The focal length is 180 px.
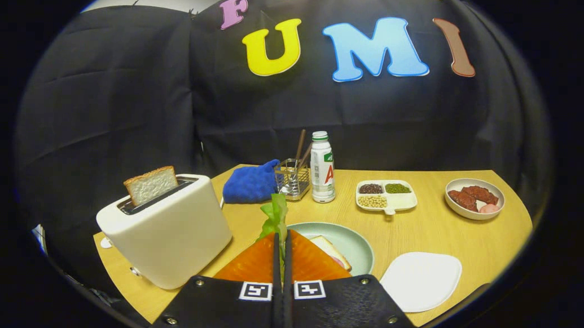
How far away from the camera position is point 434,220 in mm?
315

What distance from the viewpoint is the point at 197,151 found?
1.100 m

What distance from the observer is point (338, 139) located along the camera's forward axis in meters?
0.691

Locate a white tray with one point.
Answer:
(422, 280)

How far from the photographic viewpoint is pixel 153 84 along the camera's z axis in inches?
28.67

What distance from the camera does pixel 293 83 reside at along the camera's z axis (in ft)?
2.274

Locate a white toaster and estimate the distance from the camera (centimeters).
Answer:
[168,232], 21.0 centimeters

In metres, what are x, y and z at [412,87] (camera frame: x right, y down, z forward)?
(0.427, -0.304, 0.490)

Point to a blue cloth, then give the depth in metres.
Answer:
(251, 182), 0.542 metres

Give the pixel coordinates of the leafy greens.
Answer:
(275, 215)

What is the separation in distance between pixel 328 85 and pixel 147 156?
987 millimetres

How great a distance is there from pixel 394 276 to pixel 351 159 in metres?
0.547

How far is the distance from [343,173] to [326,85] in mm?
389

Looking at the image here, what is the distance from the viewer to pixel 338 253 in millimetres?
285

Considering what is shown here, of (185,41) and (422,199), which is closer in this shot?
(422,199)

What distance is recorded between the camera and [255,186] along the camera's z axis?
53.2 centimetres

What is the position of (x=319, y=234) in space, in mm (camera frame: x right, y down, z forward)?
(58, 166, 355)

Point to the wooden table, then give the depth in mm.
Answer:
[425, 226], 306 mm

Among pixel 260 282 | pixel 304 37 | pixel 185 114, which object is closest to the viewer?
pixel 260 282

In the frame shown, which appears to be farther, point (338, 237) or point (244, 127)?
point (244, 127)

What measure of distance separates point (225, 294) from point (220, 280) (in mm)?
11

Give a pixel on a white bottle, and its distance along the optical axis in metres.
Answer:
[321,168], 0.458 metres

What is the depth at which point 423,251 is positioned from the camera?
9.43 inches
